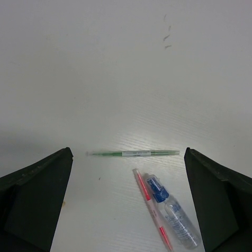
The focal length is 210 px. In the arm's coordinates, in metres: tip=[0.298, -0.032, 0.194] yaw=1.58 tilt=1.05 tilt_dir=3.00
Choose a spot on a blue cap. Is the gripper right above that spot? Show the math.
Blue cap: pixel (160, 195)
Spot straight below the gripper: (102, 157)
Gap right in the image ~ 0.088 m
Gap up in the image ~ -0.059 m
Image right, in the arm's axes = (cos(yaw), sin(yaw)) = (cos(1.58), sin(1.58)) = (-0.009, 1.000)
Image up, in the arm's axes = (-sin(yaw), cos(yaw)) = (-1.000, -0.009)
Move = gap right * image right + gap up * image up = 0.088 * (-0.009, 1.000) + (-0.059) * (-1.000, -0.009) = (0.058, 0.089) m
Goal = tip + move = (0.298, -0.032) + (0.058, 0.089) = (0.356, 0.057) m
Distance to move = sqrt(0.058**2 + 0.089**2) = 0.106 m
Lined up (within 0.02 m)? 0.106 >= 0.02, so no
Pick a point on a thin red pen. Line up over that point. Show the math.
Thin red pen: pixel (152, 207)
Spot straight below the gripper: (102, 157)
Gap right in the image ~ 0.080 m
Gap up in the image ~ -0.081 m
Image right, in the arm's axes = (cos(yaw), sin(yaw)) = (cos(1.58), sin(1.58)) = (-0.009, 1.000)
Image up, in the arm's axes = (-sin(yaw), cos(yaw)) = (-1.000, -0.009)
Move = gap right * image right + gap up * image up = 0.080 * (-0.009, 1.000) + (-0.081) * (-1.000, -0.009) = (0.080, 0.081) m
Goal = tip + move = (0.298, -0.032) + (0.080, 0.081) = (0.378, 0.049) m
Distance to move = sqrt(0.080**2 + 0.081**2) = 0.114 m
Lined up already (within 0.02 m)? 0.114 >= 0.02, so no
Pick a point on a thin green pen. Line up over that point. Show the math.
Thin green pen: pixel (133, 154)
Spot straight below the gripper: (102, 157)
Gap right in the image ~ 0.049 m
Gap up in the image ~ 0.007 m
Image right, in the arm's axes = (cos(yaw), sin(yaw)) = (cos(1.58), sin(1.58)) = (-0.009, 1.000)
Image up, in the arm's axes = (-sin(yaw), cos(yaw)) = (-1.000, -0.009)
Move = gap right * image right + gap up * image up = 0.049 * (-0.009, 1.000) + 0.007 * (-1.000, -0.009) = (-0.007, 0.049) m
Goal = tip + move = (0.298, -0.032) + (-0.007, 0.049) = (0.291, 0.017) m
Distance to move = sqrt((-0.007)**2 + 0.049**2) = 0.049 m
Lined up already (within 0.02 m)? 0.049 >= 0.02, so no
